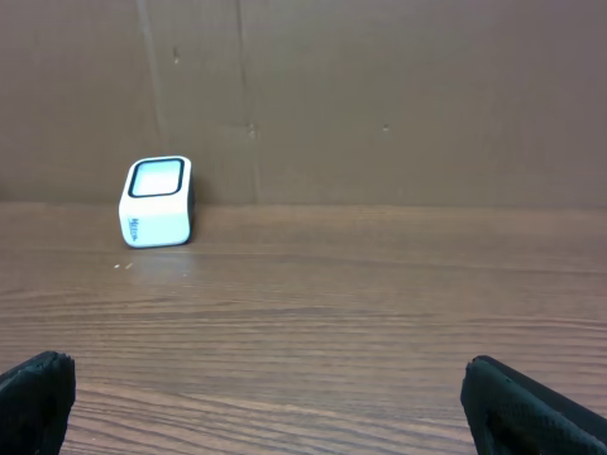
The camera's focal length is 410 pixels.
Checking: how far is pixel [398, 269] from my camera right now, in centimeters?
~47.1 cm.
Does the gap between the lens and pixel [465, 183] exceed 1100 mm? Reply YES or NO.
NO.
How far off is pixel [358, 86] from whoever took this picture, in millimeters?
~561 mm.
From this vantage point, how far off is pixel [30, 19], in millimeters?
~576 mm.
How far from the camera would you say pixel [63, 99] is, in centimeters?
~62.5 cm.
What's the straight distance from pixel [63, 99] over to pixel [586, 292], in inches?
~29.2 in.
